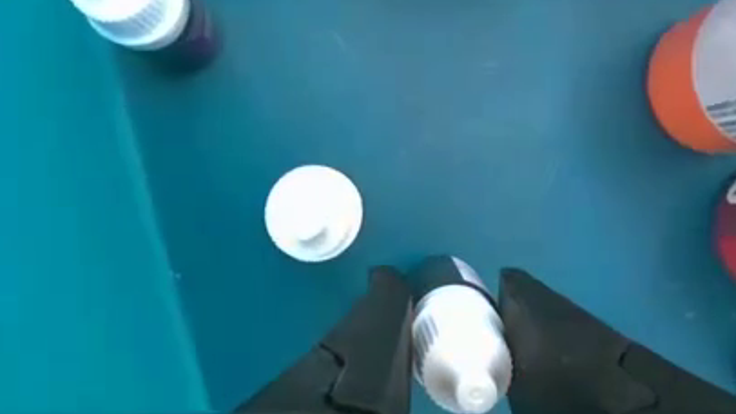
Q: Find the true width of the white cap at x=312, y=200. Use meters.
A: 0.018 metres
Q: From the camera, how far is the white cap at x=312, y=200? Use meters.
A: 0.100 metres
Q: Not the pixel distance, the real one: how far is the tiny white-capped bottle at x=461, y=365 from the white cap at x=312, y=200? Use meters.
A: 0.036 metres
